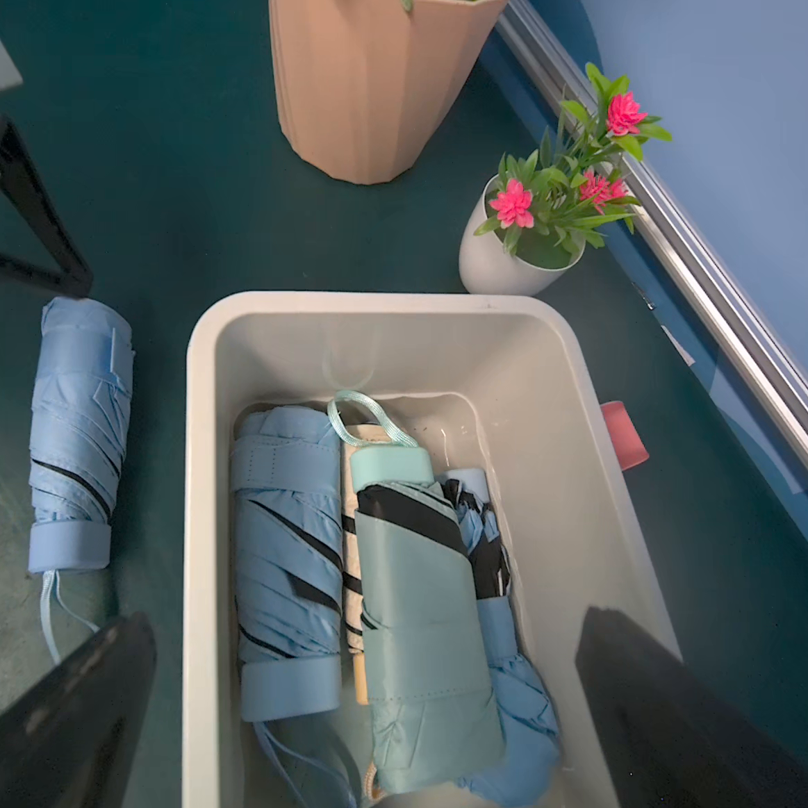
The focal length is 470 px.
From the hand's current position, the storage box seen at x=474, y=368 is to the right.
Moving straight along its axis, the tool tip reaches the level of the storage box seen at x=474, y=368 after 9.3 in.
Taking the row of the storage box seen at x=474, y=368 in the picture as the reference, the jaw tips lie below it.
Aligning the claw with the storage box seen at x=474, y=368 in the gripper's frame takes 2.9 in right and 1.9 in down.
